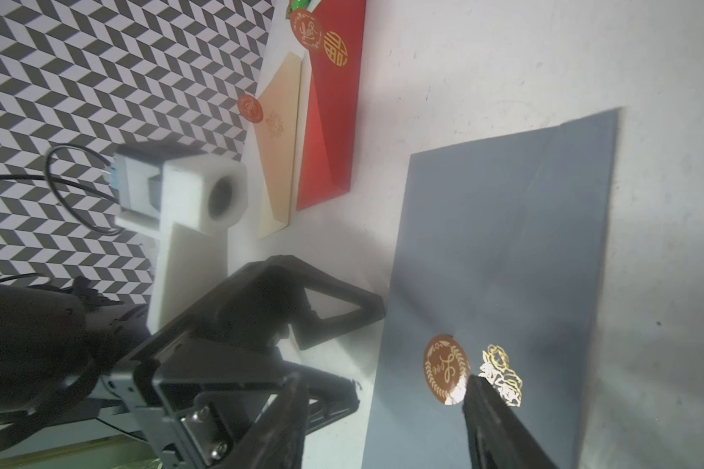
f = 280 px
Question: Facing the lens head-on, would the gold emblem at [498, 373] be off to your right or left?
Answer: Left.

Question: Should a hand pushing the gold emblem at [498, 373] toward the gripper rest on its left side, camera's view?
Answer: No.

